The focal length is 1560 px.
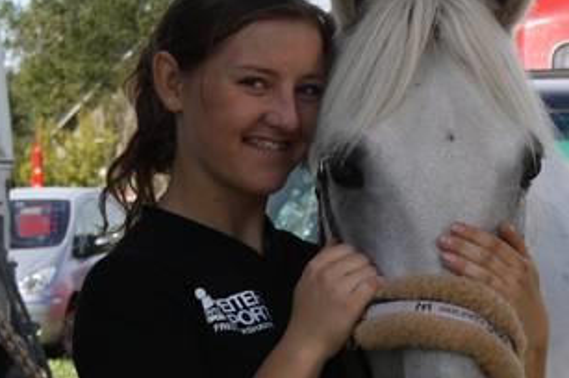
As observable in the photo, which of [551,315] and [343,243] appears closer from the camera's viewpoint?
[343,243]

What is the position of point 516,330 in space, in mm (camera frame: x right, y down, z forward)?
(300, 184, 2012)

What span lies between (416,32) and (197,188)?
0.38m

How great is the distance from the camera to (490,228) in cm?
207

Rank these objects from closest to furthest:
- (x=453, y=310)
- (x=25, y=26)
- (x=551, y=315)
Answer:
(x=453, y=310) → (x=551, y=315) → (x=25, y=26)

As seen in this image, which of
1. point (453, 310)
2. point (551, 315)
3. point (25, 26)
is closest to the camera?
point (453, 310)

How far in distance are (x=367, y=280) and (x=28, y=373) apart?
46cm

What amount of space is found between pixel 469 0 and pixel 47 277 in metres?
14.6

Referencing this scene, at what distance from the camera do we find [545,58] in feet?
39.2

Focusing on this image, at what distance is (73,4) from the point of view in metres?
52.2

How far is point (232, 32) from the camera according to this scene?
80.7 inches

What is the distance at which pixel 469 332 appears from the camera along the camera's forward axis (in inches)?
76.2

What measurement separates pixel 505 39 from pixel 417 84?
0.20m

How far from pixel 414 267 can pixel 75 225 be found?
15.2 m

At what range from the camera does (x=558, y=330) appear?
8.31 feet

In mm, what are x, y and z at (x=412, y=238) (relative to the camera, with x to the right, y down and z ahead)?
(167, 64, 2028)

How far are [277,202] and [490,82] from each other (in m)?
2.83

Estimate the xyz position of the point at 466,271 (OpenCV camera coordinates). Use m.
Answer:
(0.23, 0.11, 2.00)

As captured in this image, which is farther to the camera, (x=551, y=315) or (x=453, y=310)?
(x=551, y=315)

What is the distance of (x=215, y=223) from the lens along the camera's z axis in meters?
2.11

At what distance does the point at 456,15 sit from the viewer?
223 cm

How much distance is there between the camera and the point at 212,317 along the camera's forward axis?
1.97 metres

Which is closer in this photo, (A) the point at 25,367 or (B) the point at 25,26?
(A) the point at 25,367
